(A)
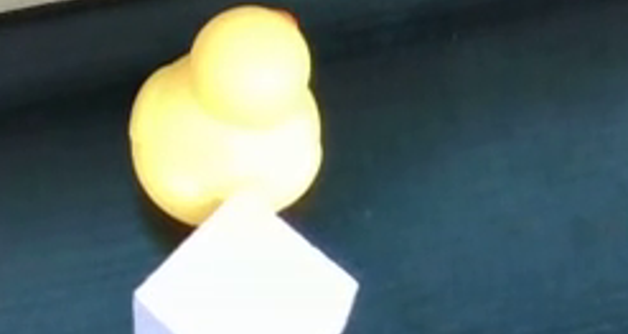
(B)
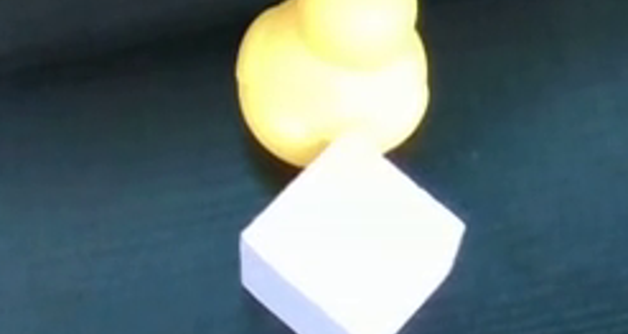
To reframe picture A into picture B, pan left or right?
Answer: left
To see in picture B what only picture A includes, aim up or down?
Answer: up
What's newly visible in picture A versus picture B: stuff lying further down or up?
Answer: up
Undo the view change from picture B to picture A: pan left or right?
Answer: left
